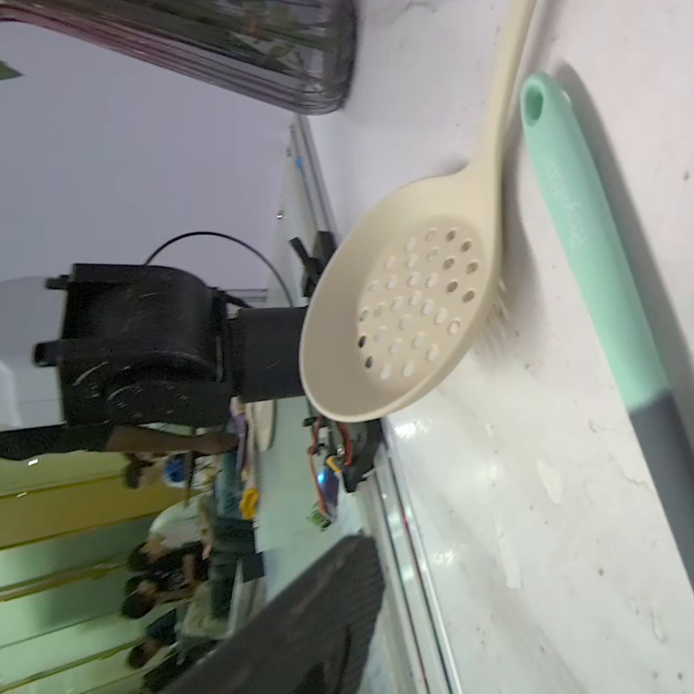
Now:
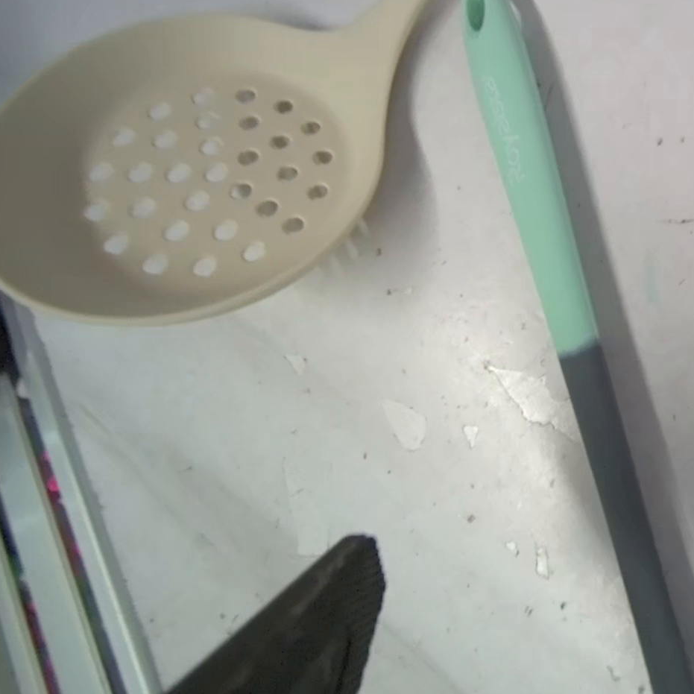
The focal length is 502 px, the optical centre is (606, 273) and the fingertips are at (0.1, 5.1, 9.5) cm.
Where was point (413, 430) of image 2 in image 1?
[555, 486]
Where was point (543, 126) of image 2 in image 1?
[593, 193]
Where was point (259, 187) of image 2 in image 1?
[436, 302]
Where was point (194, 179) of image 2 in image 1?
[405, 306]
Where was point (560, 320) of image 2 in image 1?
[623, 380]
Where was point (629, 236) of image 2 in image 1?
[678, 282]
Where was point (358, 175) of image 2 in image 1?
[485, 275]
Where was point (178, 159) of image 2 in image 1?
[398, 294]
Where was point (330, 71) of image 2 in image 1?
[469, 197]
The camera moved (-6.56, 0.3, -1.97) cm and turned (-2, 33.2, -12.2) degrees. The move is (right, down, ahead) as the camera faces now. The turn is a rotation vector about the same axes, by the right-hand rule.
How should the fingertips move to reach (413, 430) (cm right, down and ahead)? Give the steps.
In image 1: (555, 486)
Lens distortion: small
With the camera's turn undone = (555, 486) rotated by (2, -33.2, 12.2) degrees = (142, 471)
Shift in x = 142 - 413 = -271 px
Pixels from centre = 142 - 606 = -464 px
Depth = (focal length × move right - pixels from centre × move ahead) / shift = (502 × (-6.56) - (-464) × (-1.97)) / (-271) = (-3293.12 - 914.08) / (-271) = -4207.2 / (-271) = 15.5 cm
Right of the camera ≈ -6.0 cm
Down from the camera ≈ 4.5 cm
Offset = (right, down, depth) - fingertips = (-6.0, 4.5, 15.5) - (0.1, 5.1, 9.5) = (-6.1, -0.6, 6.0) cm
Between the fingers? no
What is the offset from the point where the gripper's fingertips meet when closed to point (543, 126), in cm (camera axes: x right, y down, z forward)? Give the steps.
In image 1: (593, 193)
Lens distortion: small
With the camera's turn undone = (593, 193) rotated by (2, -33.2, 12.2) degrees = (286, 119)
Shift in x = 286 - 543 = -257 px
Pixels from centre = 286 - 606 = -320 px
Depth = (focal length × move right - pixels from centre × move ahead) / shift = (502 × (-6.56) - (-320) × (-1.97)) / (-257) = (-3293.12 - 630.4) / (-257) = -3923.52 / (-257) = 15.3 cm
Right of the camera ≈ -1.9 cm
Down from the camera ≈ -4.2 cm
Offset = (right, down, depth) - fingertips = (-1.9, -4.2, 15.3) - (0.1, 5.1, 9.5) = (-2.0, -9.3, 5.8) cm
Between the fingers? no
